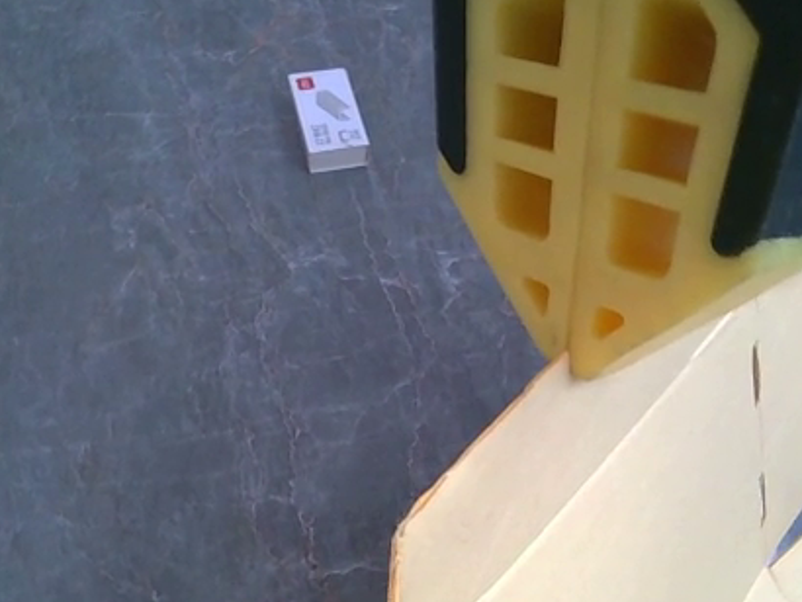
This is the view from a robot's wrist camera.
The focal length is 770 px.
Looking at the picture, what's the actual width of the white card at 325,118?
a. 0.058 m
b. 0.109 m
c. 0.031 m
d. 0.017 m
c

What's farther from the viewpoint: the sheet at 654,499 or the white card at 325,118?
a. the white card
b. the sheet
a

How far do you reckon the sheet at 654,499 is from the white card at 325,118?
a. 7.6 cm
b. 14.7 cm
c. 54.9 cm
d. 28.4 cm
d

